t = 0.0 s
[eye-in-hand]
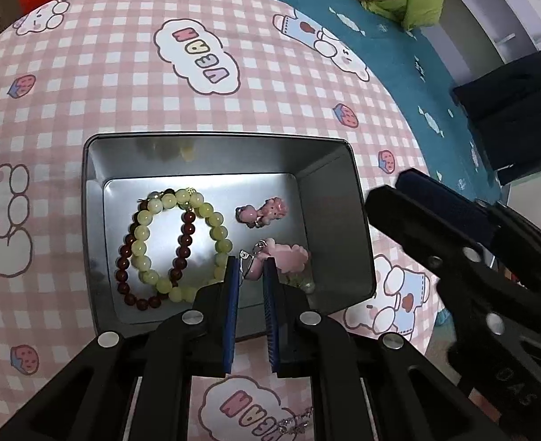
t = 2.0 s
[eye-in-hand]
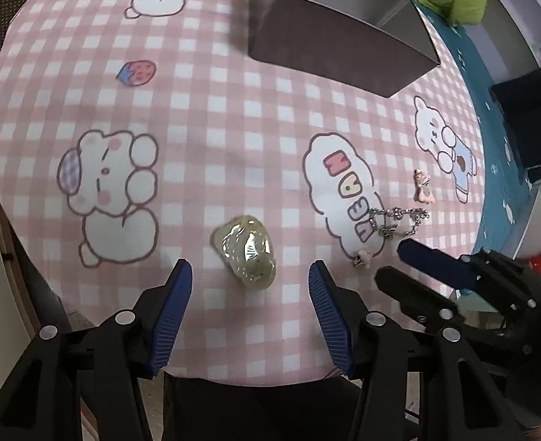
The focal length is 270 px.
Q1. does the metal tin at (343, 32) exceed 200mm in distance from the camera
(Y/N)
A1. N

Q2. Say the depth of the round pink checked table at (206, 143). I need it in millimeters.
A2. 155mm

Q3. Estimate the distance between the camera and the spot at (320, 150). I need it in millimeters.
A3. 184mm

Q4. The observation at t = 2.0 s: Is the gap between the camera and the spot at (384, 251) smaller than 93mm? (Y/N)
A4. N

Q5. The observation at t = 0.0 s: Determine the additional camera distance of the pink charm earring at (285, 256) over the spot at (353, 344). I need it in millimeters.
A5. 60mm

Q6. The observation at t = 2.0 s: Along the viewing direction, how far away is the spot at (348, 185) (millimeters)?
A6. 190mm

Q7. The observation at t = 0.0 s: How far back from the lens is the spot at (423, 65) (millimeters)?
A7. 1007mm

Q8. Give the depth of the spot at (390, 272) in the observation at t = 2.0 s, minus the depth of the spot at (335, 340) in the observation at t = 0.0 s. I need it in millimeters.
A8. 69mm

